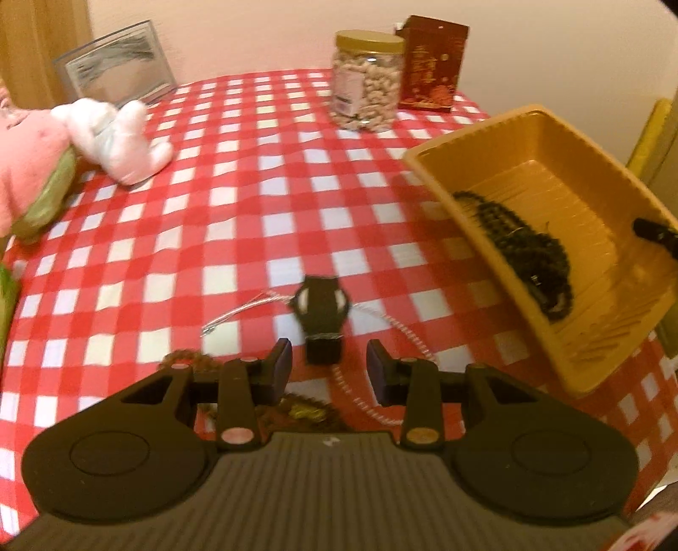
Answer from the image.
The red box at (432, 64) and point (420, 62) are 2.2 cm apart.
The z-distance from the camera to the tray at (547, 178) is 30.8 cm.
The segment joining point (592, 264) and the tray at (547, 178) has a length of 12.9 cm.
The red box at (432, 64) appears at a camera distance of 40.6 cm.
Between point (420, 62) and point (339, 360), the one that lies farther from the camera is point (420, 62).
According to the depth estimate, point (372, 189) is 33.2 cm from the camera.
